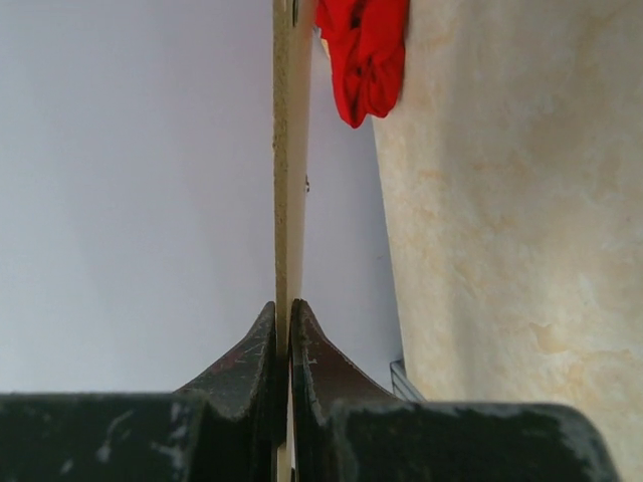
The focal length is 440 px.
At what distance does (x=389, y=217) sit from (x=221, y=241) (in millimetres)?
263

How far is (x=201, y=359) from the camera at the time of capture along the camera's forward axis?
71.8 centimetres

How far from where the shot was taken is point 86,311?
2.115 ft

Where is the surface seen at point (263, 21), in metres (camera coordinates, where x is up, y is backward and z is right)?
(0.317, -0.622, -0.084)

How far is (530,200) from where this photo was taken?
37.0 centimetres

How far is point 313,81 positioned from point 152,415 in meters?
0.681

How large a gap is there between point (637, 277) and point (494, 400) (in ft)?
0.840

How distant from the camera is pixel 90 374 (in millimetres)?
669

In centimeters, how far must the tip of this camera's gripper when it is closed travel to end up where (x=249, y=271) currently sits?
56.7

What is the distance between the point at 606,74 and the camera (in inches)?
11.03

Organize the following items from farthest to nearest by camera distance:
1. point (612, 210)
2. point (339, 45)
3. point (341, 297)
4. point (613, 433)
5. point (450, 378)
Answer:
point (341, 297) → point (450, 378) → point (339, 45) → point (613, 433) → point (612, 210)

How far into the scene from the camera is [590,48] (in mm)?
285

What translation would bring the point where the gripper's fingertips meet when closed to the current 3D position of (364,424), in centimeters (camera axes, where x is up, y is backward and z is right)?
(0.8, 11.6, 1.5)

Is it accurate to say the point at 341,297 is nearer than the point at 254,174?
No

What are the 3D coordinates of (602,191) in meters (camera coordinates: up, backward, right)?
(0.034, -0.304, 0.191)

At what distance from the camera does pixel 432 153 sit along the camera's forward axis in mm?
502

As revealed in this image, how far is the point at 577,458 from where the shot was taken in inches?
1.22

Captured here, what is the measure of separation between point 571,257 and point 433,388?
1.245ft

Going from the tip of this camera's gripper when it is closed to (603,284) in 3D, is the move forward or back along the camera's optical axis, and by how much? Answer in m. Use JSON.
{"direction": "forward", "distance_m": 0.172}

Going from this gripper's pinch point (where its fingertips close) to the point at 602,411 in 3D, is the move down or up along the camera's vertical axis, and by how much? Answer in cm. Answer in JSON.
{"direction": "down", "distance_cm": 11.4}

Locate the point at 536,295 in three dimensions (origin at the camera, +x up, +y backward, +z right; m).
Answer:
(-0.049, -0.393, 0.190)

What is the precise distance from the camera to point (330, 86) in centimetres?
66.8

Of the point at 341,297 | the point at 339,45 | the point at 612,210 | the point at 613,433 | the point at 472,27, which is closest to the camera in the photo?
the point at 612,210

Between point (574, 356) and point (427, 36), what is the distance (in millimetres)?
335

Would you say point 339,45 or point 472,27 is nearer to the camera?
point 472,27

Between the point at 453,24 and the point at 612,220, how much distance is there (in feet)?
0.754

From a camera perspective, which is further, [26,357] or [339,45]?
[26,357]
